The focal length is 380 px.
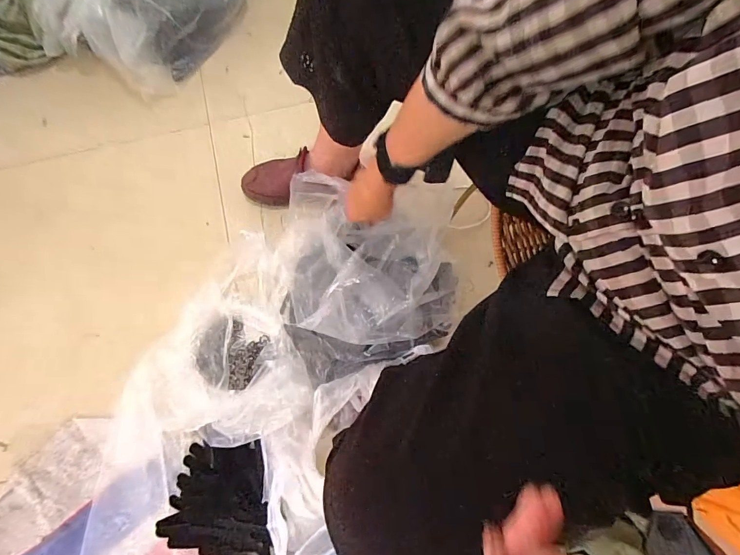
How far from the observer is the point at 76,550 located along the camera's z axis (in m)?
0.62

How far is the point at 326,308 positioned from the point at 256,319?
0.20m

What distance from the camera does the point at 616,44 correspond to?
0.731 ft

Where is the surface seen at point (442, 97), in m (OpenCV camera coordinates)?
(0.062, -0.156, 0.326)

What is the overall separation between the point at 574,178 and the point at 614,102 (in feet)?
0.21

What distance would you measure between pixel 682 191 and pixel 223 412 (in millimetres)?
626

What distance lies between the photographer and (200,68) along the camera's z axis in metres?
0.80

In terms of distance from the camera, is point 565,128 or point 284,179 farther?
point 284,179

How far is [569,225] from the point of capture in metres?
0.32

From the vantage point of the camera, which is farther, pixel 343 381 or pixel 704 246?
pixel 343 381

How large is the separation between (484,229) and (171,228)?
62.5cm

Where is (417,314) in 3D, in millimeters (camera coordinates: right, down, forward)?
(72, 56, 598)

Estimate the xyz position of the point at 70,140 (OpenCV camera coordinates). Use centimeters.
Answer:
(-65.8, -30.3, 81.5)

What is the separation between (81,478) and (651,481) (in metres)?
0.80

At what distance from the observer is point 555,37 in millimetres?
235

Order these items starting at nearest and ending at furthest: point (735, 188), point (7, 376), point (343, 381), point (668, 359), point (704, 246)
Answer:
1. point (735, 188)
2. point (704, 246)
3. point (668, 359)
4. point (343, 381)
5. point (7, 376)

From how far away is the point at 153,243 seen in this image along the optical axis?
0.75 m

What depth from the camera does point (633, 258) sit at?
0.28 metres

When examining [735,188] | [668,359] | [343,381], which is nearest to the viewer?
[735,188]

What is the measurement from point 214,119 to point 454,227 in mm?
557

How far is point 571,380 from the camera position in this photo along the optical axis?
1.126 feet

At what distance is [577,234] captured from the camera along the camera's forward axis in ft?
1.03

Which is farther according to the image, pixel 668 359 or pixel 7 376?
pixel 7 376
